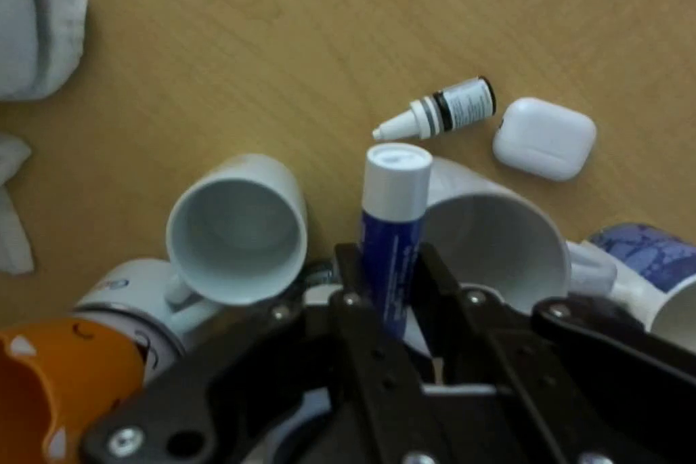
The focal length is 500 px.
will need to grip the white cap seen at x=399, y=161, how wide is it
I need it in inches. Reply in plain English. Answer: Side to side, the width of the white cap seen at x=399, y=161 is about 0.7 inches.
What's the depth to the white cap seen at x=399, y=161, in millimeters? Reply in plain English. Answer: The white cap seen at x=399, y=161 sits 142 millimeters from the camera.
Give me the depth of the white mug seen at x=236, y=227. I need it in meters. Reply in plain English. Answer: From the lens, the white mug seen at x=236, y=227 is about 0.349 meters away.
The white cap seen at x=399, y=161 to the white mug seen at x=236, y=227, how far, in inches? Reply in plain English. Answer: A string stretched from the white cap seen at x=399, y=161 to the white mug seen at x=236, y=227 would measure 8.7 inches.
